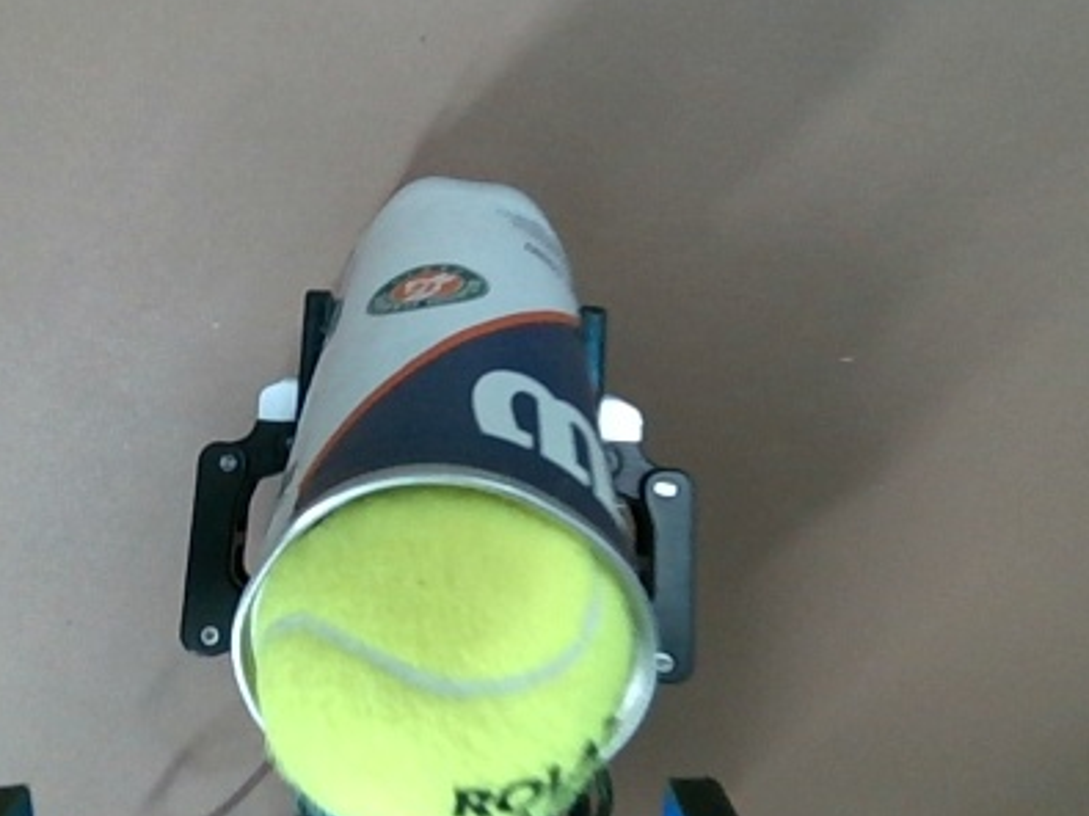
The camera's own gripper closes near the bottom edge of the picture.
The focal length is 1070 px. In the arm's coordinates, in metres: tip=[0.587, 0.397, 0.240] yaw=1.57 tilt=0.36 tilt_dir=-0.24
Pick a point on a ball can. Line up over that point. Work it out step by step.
Ball can: at (461, 384)
Going straight down, the gripper lands at: (358, 762)
Offset right in the picture ≈ 0.014 m
Offset up in the picture ≈ 0.042 m
Picture right, in the arm's axes = (cos(yaw), sin(yaw)) = (cos(1.57), sin(1.57)) = (0.001, 1.000)
Picture up, in the arm's axes = (-sin(yaw), cos(yaw)) = (-1.000, 0.001)
Move = offset right × picture right + offset up × picture up = 0.014 × (0.001, 1.000) + 0.042 × (-1.000, 0.001) = (-0.042, 0.014) m
Target = tip + move = (0.587, 0.397) + (-0.042, 0.014) = (0.545, 0.411) m
Length of the move = √((-0.042)² + 0.014²) = 0.044 m
Lined up to begin with (within 0.02 m)? 0.044 ≥ 0.02, so no
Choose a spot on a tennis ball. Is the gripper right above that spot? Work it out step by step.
Tennis ball: at (445, 698)
Going straight down, the gripper lands at: (358, 762)
Offset right in the picture ≈ 0.013 m
Offset up in the picture ≈ 0.011 m
Picture right, in the arm's axes = (cos(yaw), sin(yaw)) = (cos(1.57), sin(1.57)) = (0.001, 1.000)
Picture up, in the arm's axes = (-sin(yaw), cos(yaw)) = (-1.000, 0.001)
Move = offset right × picture right + offset up × picture up = 0.013 × (0.001, 1.000) + 0.011 × (-1.000, 0.001) = (-0.011, 0.013) m
Target = tip + move = (0.587, 0.397) + (-0.011, 0.013) = (0.576, 0.410) m
Length of the move = √((-0.011)² + 0.013²) = 0.017 m
Lined up (within 0.02 m)? 0.017 < 0.02, so yes
